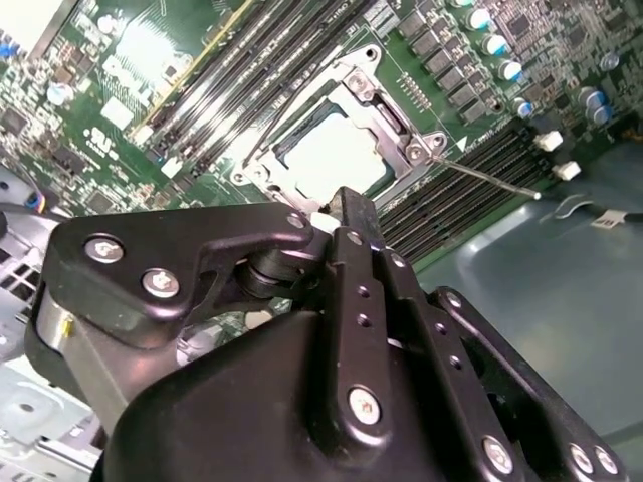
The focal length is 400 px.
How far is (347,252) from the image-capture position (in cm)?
11.2

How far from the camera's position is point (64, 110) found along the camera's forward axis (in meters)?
0.208

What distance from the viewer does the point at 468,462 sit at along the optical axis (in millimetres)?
64

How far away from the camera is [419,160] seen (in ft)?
0.689

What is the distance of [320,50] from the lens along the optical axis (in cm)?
18.8

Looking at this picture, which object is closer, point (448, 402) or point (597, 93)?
point (448, 402)

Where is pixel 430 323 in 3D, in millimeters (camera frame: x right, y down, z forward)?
(27, 21, 97)

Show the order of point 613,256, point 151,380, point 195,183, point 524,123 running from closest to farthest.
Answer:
point 151,380 < point 613,256 < point 524,123 < point 195,183

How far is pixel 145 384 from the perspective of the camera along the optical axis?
0.222 ft

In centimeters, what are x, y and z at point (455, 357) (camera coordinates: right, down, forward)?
(3.0, 2.7, 8.9)

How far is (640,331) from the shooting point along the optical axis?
14.4 cm

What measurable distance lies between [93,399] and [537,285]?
18.7 centimetres

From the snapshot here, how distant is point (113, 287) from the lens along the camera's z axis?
0.224 ft

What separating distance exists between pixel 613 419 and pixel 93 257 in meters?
0.164

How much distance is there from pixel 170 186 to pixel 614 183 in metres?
0.234

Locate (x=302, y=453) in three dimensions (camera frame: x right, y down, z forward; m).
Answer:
(-0.003, 0.034, 0.062)

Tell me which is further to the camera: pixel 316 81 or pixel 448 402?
pixel 316 81

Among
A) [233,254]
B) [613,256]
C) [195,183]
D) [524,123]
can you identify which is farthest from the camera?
[195,183]

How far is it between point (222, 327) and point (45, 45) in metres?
0.196

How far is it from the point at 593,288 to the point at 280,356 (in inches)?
6.07

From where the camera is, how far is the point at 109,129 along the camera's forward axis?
212mm

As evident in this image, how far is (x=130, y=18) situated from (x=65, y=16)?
29 millimetres

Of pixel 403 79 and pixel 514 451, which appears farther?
pixel 403 79
